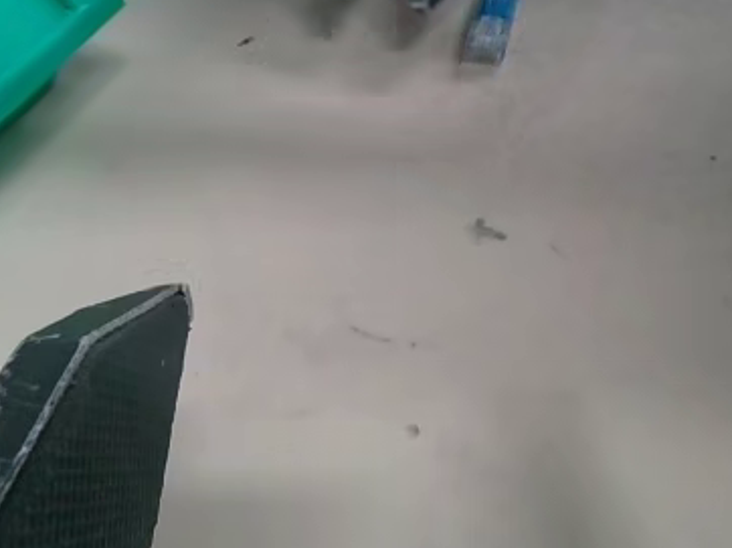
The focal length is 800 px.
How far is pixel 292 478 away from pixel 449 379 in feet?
0.114

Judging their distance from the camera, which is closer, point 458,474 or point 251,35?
point 458,474

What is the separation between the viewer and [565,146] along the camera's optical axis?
0.607 ft

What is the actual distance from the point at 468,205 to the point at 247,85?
7.0 centimetres

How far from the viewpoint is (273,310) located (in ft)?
0.542

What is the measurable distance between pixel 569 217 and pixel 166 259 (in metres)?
0.088

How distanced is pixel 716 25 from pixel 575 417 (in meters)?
0.124

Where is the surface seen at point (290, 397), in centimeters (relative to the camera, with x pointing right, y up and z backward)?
(-1.4, -2.3, -15.3)

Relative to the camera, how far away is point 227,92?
0.206 metres

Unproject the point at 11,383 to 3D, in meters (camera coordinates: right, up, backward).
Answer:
(-0.031, -0.009, -0.070)

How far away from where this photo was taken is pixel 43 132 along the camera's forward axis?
0.202 meters

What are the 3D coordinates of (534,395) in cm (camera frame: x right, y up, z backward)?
(3.2, -2.3, -14.8)

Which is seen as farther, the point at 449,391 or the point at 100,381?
the point at 449,391

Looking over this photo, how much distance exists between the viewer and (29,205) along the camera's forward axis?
188 mm

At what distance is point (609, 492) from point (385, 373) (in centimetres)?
4.6

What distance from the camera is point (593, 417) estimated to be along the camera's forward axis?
0.473ft

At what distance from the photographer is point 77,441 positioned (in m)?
0.070

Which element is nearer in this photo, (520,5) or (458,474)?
(458,474)

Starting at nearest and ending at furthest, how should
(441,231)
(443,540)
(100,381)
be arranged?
1. (100,381)
2. (443,540)
3. (441,231)

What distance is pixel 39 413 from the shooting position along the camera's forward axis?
0.218 feet

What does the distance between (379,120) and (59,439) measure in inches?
5.56

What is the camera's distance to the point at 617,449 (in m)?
0.140

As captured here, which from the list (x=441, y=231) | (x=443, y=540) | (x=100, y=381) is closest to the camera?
(x=100, y=381)
